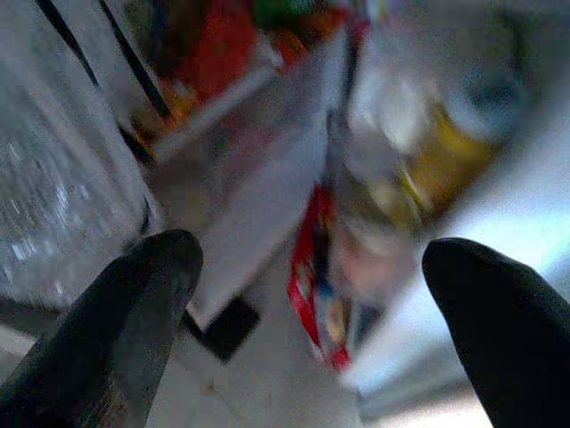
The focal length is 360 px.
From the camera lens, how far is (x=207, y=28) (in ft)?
1.64

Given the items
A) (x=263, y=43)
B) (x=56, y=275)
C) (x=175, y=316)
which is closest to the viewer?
(x=175, y=316)

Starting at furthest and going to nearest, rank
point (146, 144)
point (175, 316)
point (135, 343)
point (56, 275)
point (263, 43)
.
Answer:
point (263, 43)
point (146, 144)
point (56, 275)
point (175, 316)
point (135, 343)

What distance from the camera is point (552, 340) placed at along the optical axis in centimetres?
6.2

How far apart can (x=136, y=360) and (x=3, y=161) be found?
184mm

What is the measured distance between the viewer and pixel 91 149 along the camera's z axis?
23.3 centimetres

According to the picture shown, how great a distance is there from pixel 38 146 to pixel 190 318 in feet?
1.72

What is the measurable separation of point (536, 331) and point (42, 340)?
0.09 meters

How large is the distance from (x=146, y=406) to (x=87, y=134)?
20.7 centimetres

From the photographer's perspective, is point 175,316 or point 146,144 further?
point 146,144

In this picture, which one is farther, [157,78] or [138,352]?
[157,78]

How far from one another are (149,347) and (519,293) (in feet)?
0.24

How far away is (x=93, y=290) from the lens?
0.07 meters

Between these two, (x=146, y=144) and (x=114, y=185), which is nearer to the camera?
(x=114, y=185)

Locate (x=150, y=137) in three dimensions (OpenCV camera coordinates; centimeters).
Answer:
(-17.0, -9.2, 45.4)

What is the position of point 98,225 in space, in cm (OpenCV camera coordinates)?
(-13.1, 1.0, 25.2)

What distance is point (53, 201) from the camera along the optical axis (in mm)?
222

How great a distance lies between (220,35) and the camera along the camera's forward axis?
1.693 ft

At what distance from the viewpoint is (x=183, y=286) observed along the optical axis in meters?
0.09

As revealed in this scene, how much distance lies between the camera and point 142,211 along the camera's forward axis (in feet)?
0.93

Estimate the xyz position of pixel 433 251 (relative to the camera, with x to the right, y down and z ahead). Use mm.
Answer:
(43, 12, 102)

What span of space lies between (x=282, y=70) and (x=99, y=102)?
449 millimetres

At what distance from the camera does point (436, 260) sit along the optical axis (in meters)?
0.10
